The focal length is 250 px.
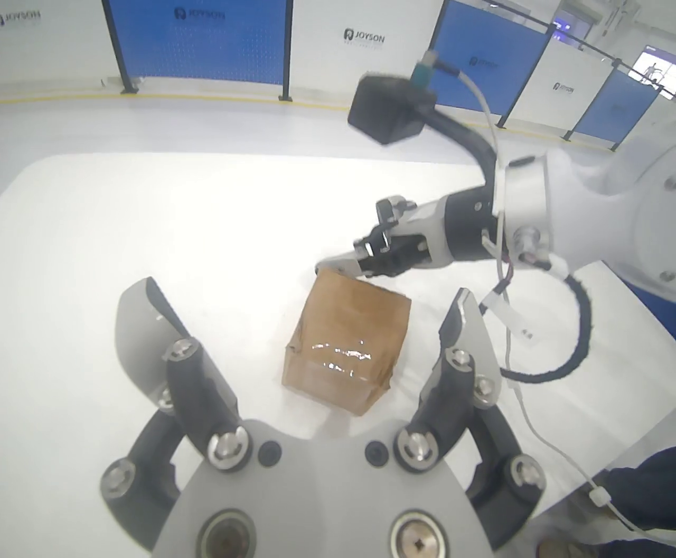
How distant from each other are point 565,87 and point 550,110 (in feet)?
0.93

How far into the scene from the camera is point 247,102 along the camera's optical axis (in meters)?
2.45

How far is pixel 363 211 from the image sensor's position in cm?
43.3

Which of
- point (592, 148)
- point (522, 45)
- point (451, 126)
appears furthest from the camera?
point (592, 148)

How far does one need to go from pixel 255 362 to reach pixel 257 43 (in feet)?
9.88

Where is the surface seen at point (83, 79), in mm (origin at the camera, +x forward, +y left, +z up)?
(2097, 2289, 1859)

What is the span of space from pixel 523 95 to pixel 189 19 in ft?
11.88

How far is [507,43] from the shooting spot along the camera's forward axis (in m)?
2.38

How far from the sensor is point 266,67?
2.35 meters

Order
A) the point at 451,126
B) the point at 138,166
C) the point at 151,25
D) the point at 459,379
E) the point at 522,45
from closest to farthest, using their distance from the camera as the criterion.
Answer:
the point at 459,379, the point at 451,126, the point at 138,166, the point at 151,25, the point at 522,45

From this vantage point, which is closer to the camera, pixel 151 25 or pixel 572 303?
pixel 572 303

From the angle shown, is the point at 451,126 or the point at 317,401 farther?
the point at 317,401

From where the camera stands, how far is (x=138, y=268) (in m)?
0.29

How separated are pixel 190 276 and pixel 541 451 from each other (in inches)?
16.15

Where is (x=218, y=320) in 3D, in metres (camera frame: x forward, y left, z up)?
(0.265, 0.116, -0.044)

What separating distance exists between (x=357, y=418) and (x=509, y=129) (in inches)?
165.91

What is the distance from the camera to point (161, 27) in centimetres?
195.0

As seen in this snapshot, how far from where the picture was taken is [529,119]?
9.986 ft

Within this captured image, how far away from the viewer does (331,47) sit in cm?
230.8

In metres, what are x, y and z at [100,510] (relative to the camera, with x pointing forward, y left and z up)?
(0.157, 0.161, -0.163)

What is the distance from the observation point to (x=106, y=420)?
19.3 centimetres

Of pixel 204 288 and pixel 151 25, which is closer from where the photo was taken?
pixel 204 288

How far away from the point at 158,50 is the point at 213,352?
10.282 ft
